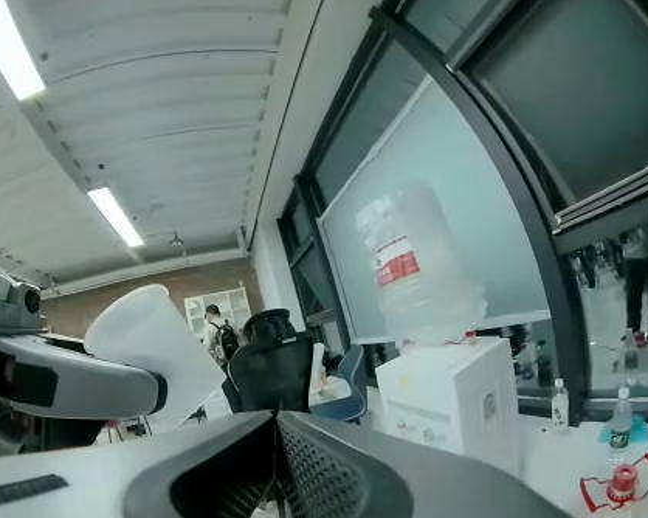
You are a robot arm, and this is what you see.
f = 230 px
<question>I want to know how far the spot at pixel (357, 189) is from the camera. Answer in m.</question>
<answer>1.82</answer>
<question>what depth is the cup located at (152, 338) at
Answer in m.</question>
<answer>0.10</answer>
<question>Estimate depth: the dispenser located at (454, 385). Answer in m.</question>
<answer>0.43</answer>
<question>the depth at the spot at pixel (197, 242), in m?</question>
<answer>3.53</answer>
